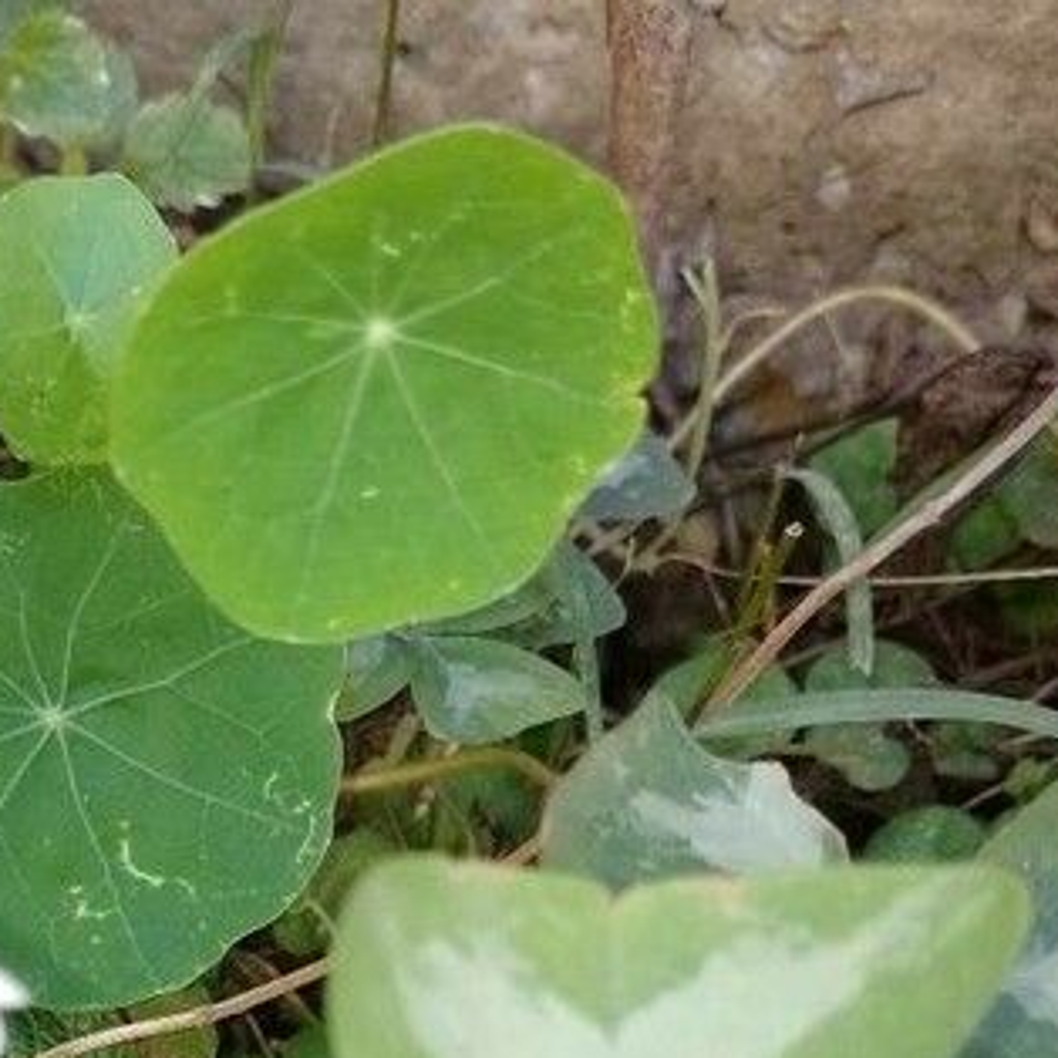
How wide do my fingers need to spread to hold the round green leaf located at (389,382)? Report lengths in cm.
about 4.8 cm
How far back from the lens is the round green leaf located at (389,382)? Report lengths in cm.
about 34.8 cm
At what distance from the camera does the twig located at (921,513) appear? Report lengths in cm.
about 38.6 cm
